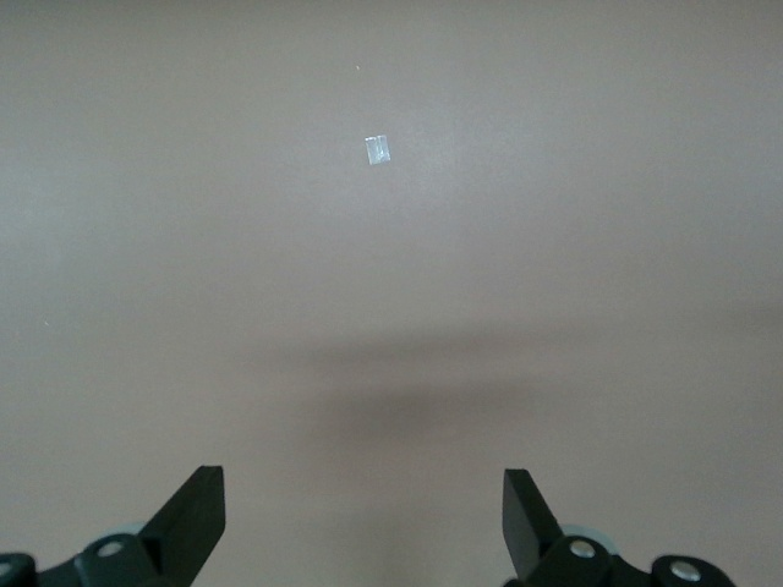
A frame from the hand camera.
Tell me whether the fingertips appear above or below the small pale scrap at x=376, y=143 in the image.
below
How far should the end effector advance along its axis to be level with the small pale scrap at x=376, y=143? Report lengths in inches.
approx. 15.7 inches
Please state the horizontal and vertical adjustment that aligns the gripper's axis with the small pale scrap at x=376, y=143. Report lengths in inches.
0.5 inches left / 8.1 inches up
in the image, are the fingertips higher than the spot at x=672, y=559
yes
